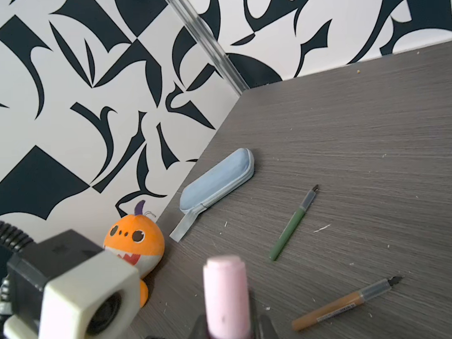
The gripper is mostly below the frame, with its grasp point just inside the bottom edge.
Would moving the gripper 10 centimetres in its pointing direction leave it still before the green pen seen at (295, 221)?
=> Yep.
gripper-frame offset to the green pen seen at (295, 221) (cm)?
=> 8 centimetres right, then 15 centimetres down, then 26 centimetres forward.
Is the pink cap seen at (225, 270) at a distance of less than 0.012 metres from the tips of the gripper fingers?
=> Nope.
